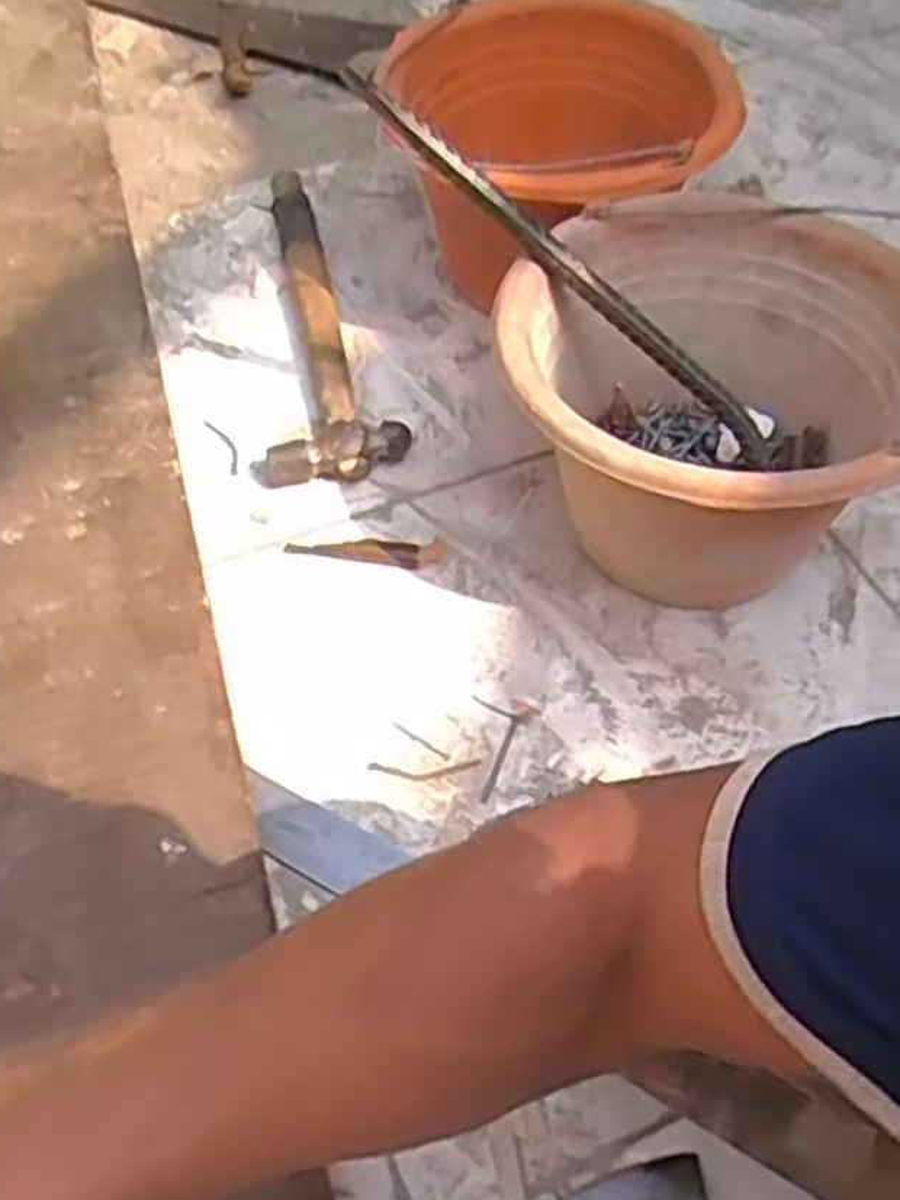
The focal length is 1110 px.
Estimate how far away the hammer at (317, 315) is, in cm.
83.6
